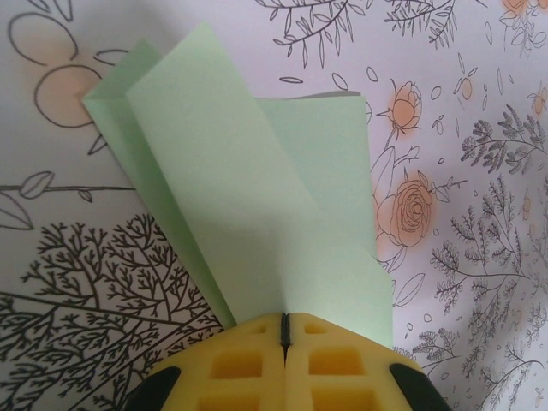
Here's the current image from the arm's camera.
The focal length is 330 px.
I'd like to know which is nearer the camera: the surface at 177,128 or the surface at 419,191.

The surface at 177,128 is closest.

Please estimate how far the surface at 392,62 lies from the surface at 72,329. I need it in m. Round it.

Somewhere around 0.12 m.

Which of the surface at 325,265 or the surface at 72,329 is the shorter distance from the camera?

Should be the surface at 72,329.

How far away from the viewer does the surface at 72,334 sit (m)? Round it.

0.06 m.

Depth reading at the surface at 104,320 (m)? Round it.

I'd estimate 0.07 m.

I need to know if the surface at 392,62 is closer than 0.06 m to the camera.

No.

